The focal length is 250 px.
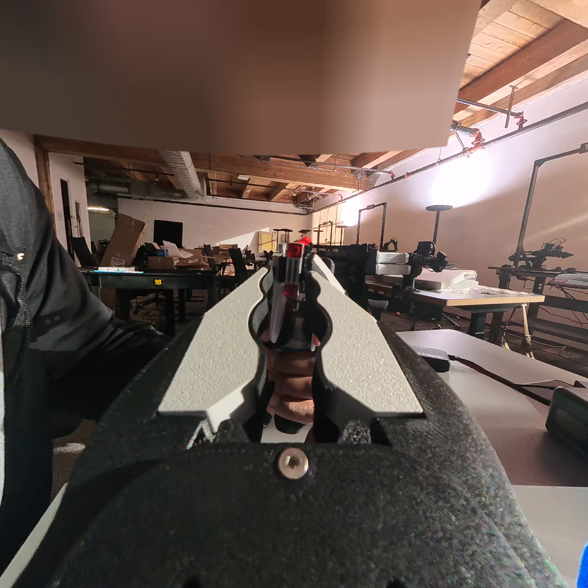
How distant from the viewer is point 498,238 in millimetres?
3580

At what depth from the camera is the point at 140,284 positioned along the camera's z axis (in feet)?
5.447

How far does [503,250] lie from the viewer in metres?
3.513

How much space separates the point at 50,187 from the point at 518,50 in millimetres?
7545

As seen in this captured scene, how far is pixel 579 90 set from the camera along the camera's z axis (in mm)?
2831

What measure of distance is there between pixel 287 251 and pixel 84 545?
132 millimetres

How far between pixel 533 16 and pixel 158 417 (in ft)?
14.636

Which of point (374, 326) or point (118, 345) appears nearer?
point (374, 326)

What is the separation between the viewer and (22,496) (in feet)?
0.709

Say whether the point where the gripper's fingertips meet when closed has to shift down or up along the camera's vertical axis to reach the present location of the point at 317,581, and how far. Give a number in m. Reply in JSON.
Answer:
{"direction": "down", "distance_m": 0.058}

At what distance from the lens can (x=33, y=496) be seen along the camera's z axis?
0.745 feet

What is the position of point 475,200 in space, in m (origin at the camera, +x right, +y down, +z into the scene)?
(2.868, -1.483, 3.899)

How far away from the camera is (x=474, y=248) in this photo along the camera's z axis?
3897 mm

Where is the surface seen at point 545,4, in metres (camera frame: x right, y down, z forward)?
(1.736, -1.999, 1.705)

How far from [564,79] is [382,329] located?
481.7 cm

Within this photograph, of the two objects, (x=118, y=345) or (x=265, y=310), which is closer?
(x=265, y=310)

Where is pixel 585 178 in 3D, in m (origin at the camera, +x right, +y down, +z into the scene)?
(3.204, -1.270, 2.710)

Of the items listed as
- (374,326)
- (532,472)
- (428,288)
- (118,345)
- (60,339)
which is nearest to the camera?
(374,326)

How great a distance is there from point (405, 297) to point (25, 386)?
4.455ft

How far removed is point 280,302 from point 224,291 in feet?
14.485

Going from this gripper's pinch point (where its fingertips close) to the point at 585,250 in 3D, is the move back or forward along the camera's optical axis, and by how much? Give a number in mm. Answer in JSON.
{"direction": "forward", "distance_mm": 2540}

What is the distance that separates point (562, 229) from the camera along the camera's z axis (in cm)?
287.0

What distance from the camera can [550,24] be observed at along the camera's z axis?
2562mm

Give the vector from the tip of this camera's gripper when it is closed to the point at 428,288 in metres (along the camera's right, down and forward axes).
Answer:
(0.797, -0.015, 1.309)

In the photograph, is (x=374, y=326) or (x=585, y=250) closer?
(x=374, y=326)

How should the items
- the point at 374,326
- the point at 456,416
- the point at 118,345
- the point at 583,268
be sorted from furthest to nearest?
the point at 583,268 > the point at 118,345 > the point at 374,326 > the point at 456,416

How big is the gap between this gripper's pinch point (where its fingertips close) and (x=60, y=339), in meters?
0.300
